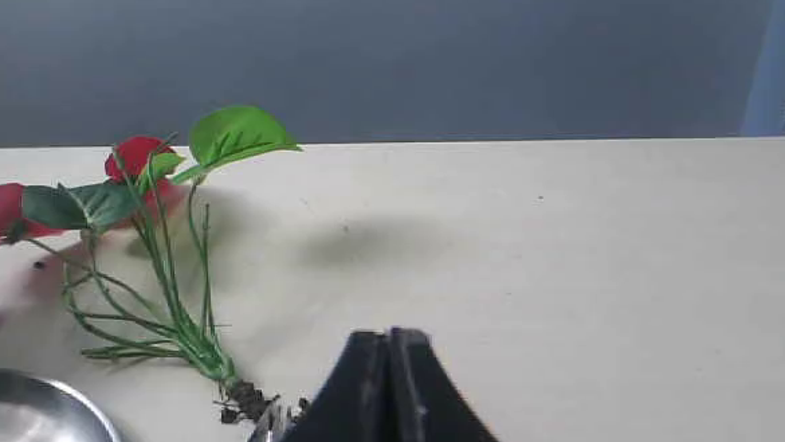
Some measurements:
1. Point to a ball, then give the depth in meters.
No ball in view
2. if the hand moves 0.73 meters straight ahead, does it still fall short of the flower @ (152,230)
Nope
